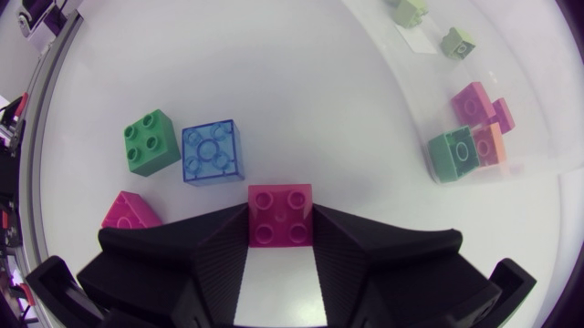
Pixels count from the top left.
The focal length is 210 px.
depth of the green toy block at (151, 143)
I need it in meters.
About 0.108 m.

